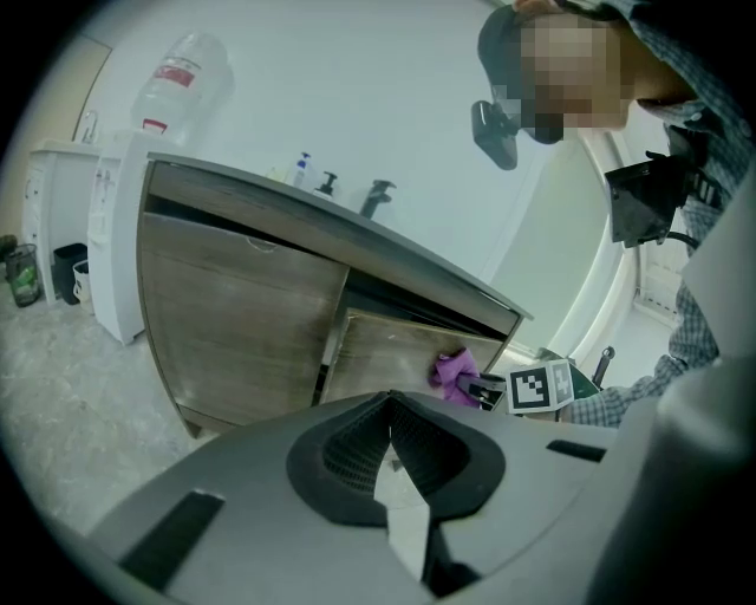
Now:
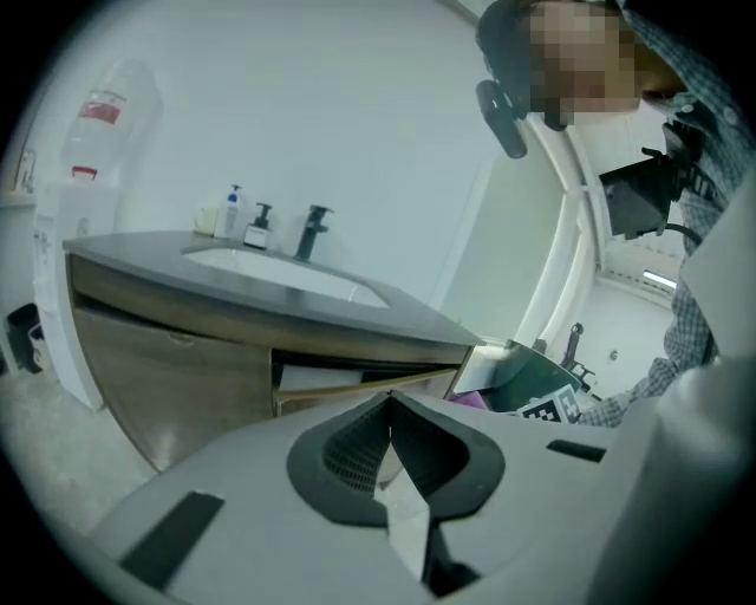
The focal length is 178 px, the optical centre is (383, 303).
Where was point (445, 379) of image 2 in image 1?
[492, 349]
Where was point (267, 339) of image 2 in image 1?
[349, 258]
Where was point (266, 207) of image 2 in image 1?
[332, 176]
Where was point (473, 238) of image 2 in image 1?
[519, 235]
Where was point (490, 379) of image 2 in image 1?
hidden
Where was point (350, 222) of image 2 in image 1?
[407, 200]
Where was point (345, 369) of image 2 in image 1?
[408, 309]
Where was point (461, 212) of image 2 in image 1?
[511, 206]
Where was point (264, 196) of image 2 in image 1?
[330, 167]
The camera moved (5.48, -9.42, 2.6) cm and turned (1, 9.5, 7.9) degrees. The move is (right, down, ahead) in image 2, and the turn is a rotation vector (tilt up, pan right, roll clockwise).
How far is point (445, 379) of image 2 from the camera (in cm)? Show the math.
Same point in image 1: (492, 349)
Lens distortion: too large to triangulate
Depth ≈ 37.2 cm
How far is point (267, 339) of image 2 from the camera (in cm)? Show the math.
Same point in image 1: (349, 258)
Lens distortion: too large to triangulate
Depth ≈ 19.9 cm
